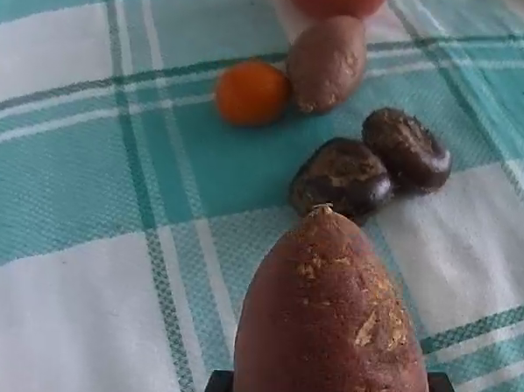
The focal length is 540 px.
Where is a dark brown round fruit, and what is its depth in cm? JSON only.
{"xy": [418, 159], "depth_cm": 23.8}
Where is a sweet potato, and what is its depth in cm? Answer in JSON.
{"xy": [330, 369], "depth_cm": 9.3}
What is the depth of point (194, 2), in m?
0.303
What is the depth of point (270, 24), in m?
0.302
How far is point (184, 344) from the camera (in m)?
0.201
